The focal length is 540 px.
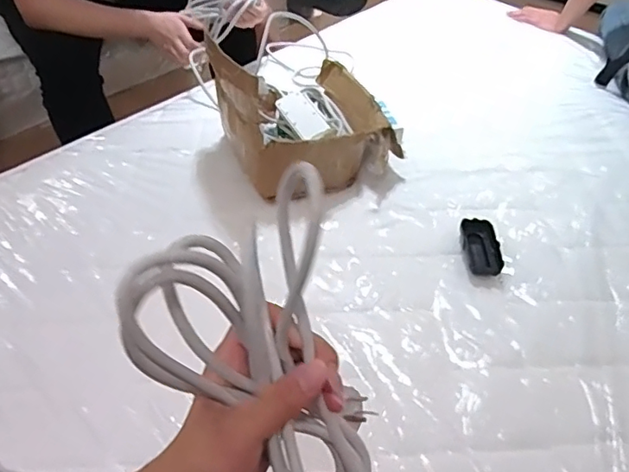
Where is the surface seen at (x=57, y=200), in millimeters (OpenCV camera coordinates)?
(-467, -63, 972)

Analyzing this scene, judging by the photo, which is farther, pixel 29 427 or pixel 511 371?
pixel 511 371

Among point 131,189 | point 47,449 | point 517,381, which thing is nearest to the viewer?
point 47,449

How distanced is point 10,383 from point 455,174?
79.3 centimetres

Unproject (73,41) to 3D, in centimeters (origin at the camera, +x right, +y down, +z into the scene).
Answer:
(-60.6, -49.0, 134.8)

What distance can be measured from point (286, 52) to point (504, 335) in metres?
0.888

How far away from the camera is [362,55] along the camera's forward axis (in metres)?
1.310

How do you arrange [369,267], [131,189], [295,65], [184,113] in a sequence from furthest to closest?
1. [295,65]
2. [184,113]
3. [131,189]
4. [369,267]

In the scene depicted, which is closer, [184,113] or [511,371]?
[511,371]

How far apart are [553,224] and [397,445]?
480mm

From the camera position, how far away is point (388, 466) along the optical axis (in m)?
0.629

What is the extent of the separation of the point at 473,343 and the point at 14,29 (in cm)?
135.2

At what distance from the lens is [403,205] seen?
953mm

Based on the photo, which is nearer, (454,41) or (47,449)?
(47,449)

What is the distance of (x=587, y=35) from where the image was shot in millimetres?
1512

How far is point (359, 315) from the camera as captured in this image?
792 mm

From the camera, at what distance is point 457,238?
88.6 centimetres

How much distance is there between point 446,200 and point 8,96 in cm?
120.5

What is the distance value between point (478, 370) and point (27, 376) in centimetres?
58.5

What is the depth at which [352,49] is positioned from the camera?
4.357 feet

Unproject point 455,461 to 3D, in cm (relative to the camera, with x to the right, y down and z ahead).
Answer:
(16.2, 25.8, 62.5)

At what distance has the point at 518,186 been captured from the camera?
0.984 meters

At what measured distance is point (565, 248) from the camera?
87.9 cm
